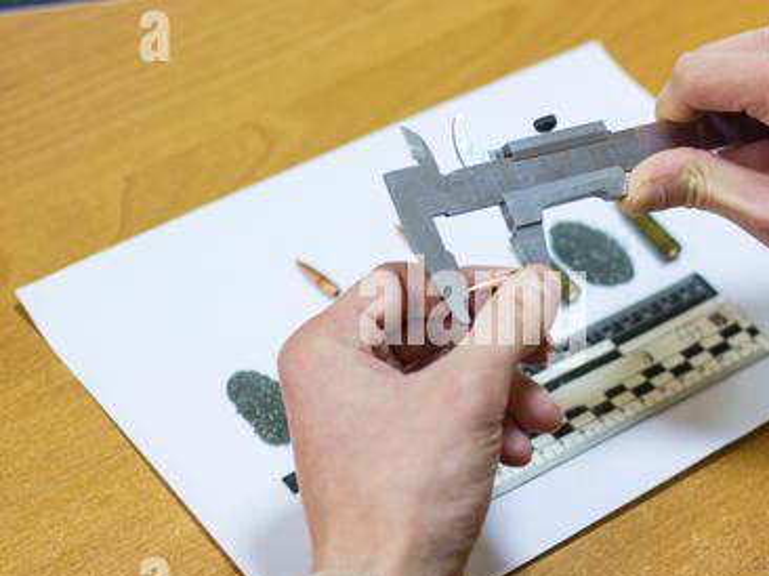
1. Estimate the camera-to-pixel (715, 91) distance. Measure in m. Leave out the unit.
0.596
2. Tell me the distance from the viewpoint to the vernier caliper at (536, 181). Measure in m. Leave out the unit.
0.569
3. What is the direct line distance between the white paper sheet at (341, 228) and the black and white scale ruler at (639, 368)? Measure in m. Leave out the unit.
0.141
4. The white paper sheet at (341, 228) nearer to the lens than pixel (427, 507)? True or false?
false
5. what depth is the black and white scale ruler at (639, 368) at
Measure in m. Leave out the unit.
0.649
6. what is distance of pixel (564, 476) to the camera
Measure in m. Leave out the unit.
0.620
